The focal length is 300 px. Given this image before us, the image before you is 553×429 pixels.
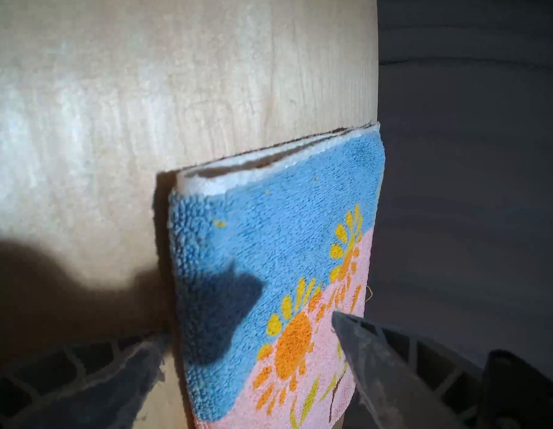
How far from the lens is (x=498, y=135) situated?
2.242ft

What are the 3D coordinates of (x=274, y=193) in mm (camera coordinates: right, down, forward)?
(0, -10, 135)

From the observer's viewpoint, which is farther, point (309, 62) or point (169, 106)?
point (309, 62)

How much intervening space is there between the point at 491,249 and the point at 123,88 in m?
0.941

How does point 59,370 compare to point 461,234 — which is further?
point 461,234

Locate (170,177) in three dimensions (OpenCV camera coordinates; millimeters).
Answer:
(-37, -13, 100)

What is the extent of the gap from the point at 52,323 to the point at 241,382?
0.097m

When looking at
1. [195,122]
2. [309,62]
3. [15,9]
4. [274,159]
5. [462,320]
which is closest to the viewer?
[15,9]

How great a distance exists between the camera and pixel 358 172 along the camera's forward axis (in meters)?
0.244

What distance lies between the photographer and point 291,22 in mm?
153

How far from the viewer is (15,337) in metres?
0.061

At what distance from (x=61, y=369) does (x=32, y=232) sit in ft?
0.114

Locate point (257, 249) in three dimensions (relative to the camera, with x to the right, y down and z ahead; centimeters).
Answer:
(-0.8, 1.5, 13.2)

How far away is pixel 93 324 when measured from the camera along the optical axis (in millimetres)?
81

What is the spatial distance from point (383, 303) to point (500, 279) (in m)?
0.354

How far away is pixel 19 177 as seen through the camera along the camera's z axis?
59 mm

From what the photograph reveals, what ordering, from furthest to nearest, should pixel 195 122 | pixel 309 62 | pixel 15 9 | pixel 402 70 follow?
pixel 402 70 > pixel 309 62 > pixel 195 122 > pixel 15 9

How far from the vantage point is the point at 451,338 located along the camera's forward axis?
2.912 feet

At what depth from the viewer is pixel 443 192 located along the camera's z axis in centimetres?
79.6

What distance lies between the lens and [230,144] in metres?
0.125

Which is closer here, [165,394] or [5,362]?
[5,362]

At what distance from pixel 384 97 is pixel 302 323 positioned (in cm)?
75.8

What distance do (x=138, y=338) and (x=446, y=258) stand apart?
36.56 inches
